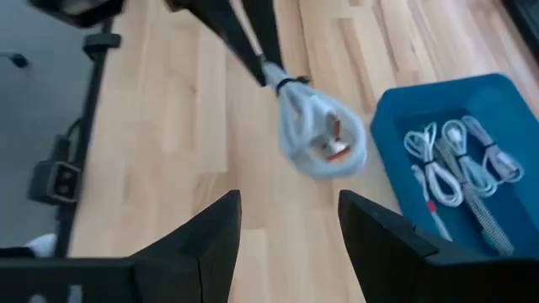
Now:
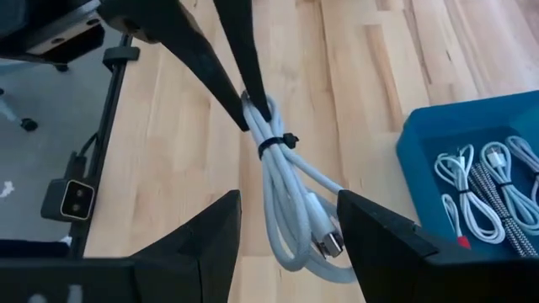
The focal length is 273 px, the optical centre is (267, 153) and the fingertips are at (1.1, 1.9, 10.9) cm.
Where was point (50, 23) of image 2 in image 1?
out of view
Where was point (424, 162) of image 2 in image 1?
[396, 137]
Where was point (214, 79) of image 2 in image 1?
[239, 38]
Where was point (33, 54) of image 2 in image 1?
[67, 13]
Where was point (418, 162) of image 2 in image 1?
[391, 137]
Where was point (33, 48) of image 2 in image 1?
[69, 6]
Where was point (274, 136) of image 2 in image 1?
[288, 78]
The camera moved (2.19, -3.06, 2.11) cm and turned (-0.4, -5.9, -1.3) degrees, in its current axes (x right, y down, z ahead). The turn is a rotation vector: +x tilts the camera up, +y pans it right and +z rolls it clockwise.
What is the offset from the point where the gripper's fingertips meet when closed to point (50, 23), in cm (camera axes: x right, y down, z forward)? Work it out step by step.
Match in image 1: out of view, so can't triangulate
Depth by eye ≈ 12.3 cm
Right of the camera ≈ -9.9 cm
Down from the camera ≈ -6.0 cm
From the fingertips = (right, down, depth) − fingertips = (-9.9, -6.0, 12.3) − (1.1, 1.9, 10.9) = (-11.0, -7.9, 1.4) cm
Would the fingertips close on that exact spot? no
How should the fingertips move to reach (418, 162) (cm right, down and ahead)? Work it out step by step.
Match in image 1: (391, 137)
Lens distortion: small
Without the rotation = (391, 137) rotated by (0.4, 5.9, 1.3) degrees = (427, 137)
Shift in y = 137 − 162 = -25 px
Pixels from centre = 137 − 153 = -16 px
Depth = (focal length × move down − pixels from centre × move ahead) ÷ shift = (273 × (-3.06) − (-16) × 2.11) ÷ (-25) = (-835.38 − (-33.76)) ÷ (-25) = -801.62 ÷ (-25) = 32.1 cm
Right of the camera ≈ 18.1 cm
Down from the camera ≈ 1.0 cm
From the fingertips = (right, down, depth) − fingertips = (18.1, 1.0, 32.1) − (1.1, 1.9, 10.9) = (17.0, -0.9, 21.2) cm
Would the fingertips close on that exact spot? no
